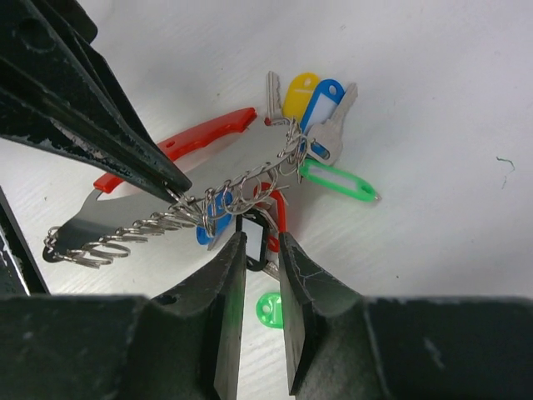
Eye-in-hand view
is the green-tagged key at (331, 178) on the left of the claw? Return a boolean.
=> false
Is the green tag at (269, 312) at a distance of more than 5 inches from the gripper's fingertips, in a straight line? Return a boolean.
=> false
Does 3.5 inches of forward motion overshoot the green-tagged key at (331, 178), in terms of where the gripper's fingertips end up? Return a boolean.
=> true
